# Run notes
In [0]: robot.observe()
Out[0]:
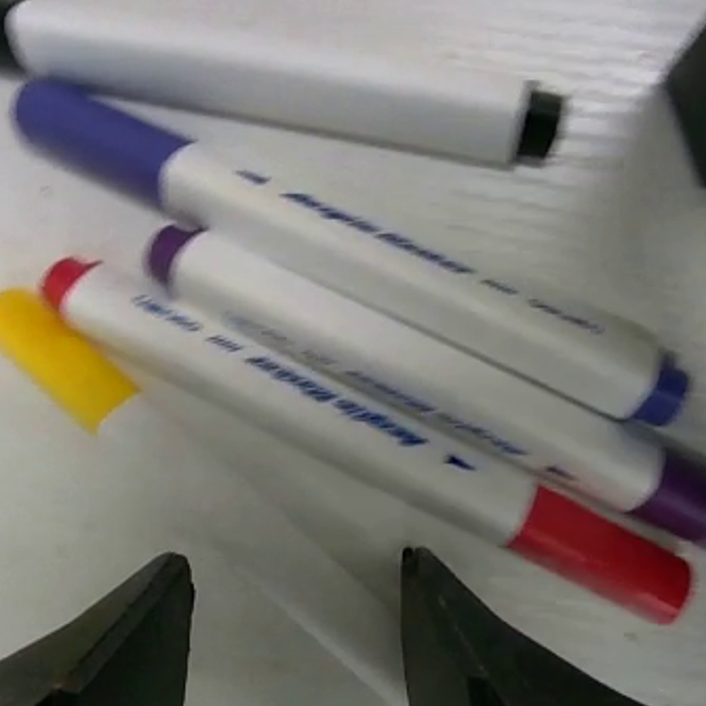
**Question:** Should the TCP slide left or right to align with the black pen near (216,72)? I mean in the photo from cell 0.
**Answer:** left

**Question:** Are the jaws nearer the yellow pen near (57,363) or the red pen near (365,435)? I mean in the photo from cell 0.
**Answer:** the red pen

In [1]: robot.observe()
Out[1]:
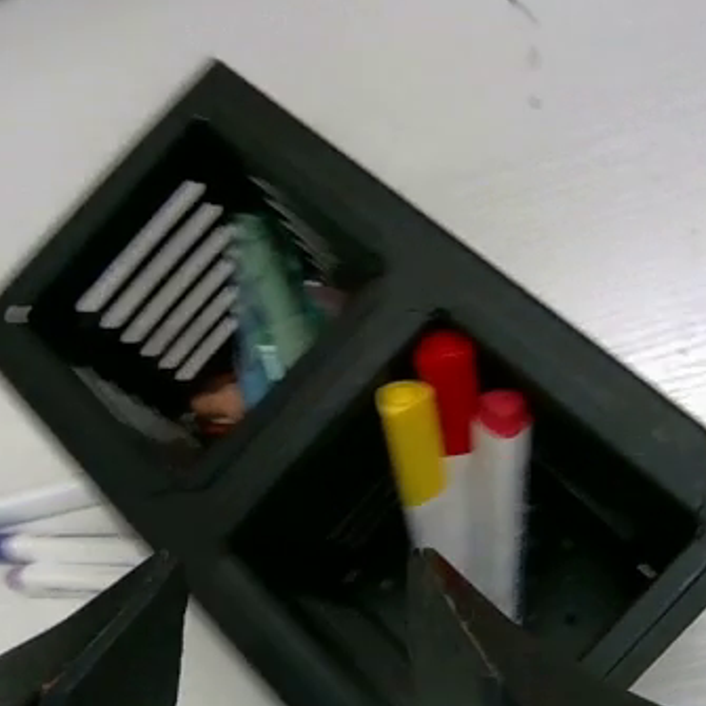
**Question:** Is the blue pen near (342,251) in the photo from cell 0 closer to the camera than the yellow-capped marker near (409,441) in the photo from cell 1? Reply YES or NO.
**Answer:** YES

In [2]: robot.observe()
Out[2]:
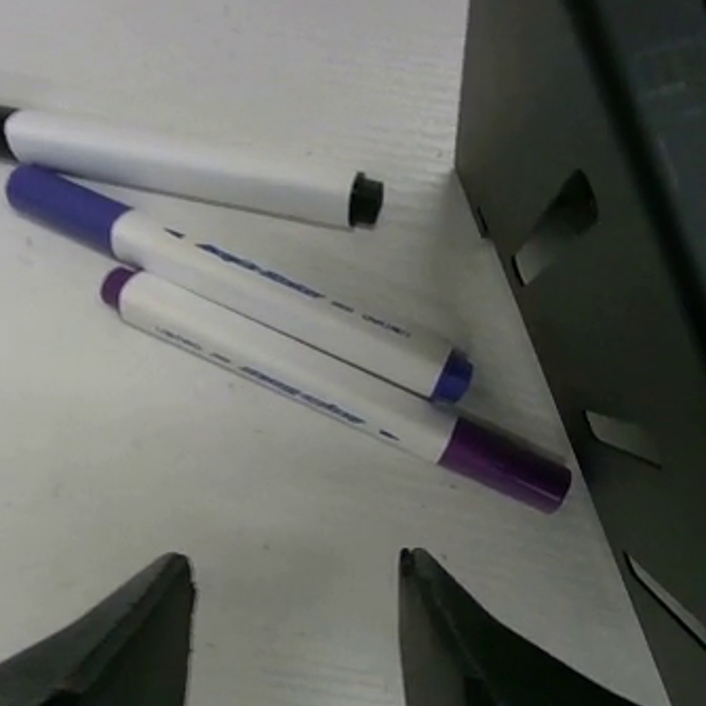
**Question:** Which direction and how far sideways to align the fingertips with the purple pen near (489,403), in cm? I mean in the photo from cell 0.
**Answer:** right 3.2 cm

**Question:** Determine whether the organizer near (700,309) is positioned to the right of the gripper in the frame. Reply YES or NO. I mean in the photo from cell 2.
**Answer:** YES

